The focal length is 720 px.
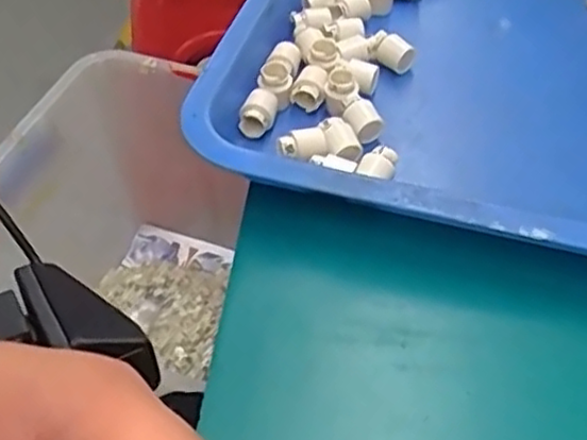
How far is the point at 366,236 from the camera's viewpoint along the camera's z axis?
1.366ft

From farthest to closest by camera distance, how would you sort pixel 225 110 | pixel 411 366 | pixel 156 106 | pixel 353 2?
1. pixel 156 106
2. pixel 353 2
3. pixel 225 110
4. pixel 411 366

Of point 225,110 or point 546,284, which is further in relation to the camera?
point 225,110

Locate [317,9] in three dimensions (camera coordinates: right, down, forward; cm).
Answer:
(1.7, -14.8, 50.9)

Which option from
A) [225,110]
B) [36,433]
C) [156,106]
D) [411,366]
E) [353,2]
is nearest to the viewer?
[36,433]

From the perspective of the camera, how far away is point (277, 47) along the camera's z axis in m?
0.490

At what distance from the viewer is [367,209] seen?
1.396 ft

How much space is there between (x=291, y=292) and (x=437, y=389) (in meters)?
0.090

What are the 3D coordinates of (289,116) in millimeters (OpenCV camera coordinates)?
(-2, -67, 466)

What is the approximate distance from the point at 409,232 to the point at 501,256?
0.176ft

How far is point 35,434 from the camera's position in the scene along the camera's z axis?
5.24 inches

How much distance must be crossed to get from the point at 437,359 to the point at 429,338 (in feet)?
0.042

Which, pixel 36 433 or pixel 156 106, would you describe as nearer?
pixel 36 433

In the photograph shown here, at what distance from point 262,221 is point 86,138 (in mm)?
872

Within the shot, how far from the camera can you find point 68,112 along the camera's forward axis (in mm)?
1209

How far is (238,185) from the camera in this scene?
1.094 m

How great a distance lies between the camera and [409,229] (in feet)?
1.371

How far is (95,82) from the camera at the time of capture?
1.178 metres

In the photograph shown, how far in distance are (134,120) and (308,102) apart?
75.6 centimetres

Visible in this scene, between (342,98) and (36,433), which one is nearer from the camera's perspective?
(36,433)

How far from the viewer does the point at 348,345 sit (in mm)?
360

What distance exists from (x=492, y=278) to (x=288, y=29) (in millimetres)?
231

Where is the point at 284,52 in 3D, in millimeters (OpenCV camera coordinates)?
(-6, -112, 487)
